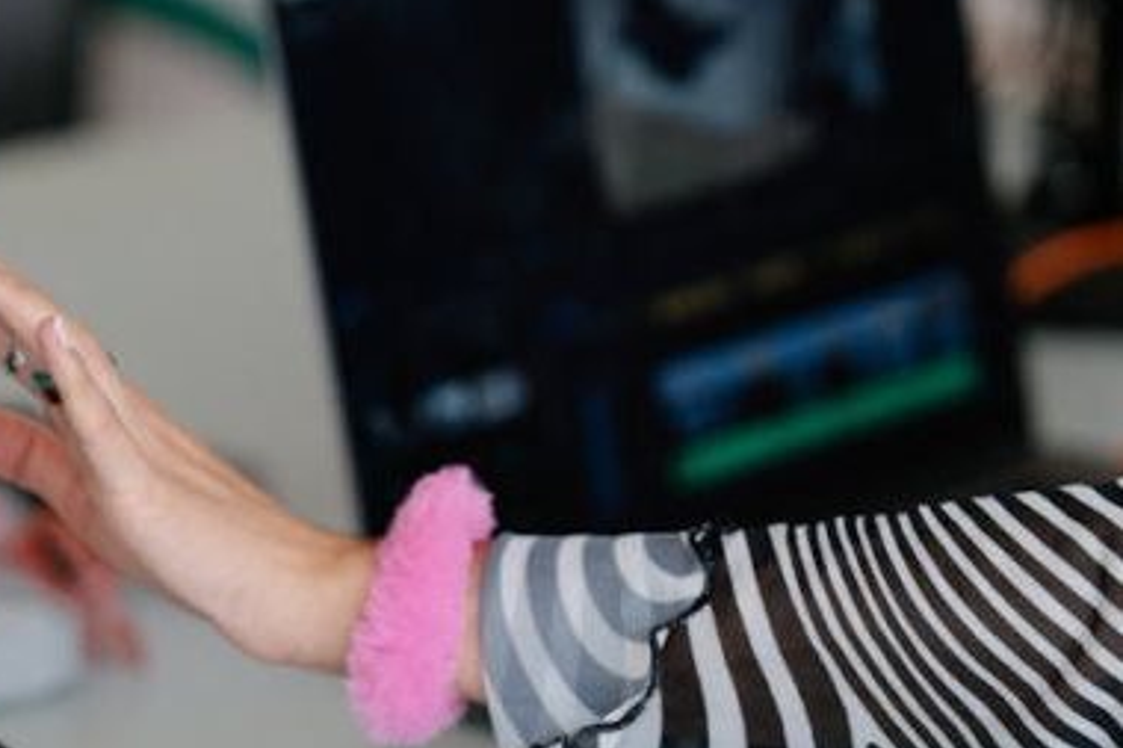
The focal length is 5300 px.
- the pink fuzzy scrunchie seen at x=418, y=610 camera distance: 1664 mm.
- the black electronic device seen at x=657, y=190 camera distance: 2042 mm.
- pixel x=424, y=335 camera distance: 1938 mm.
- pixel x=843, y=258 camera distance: 2130 mm.
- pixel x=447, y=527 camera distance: 1679 mm.
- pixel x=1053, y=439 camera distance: 2238 mm.
